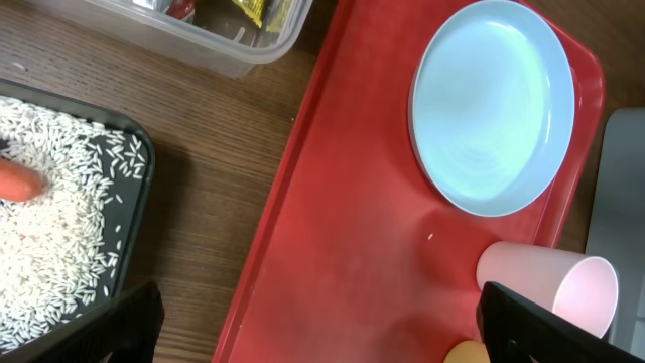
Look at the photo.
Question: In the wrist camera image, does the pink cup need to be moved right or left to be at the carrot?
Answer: left

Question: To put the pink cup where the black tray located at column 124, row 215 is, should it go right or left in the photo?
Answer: left

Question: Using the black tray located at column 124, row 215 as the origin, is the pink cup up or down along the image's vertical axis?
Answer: down

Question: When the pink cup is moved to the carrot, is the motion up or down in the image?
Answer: up

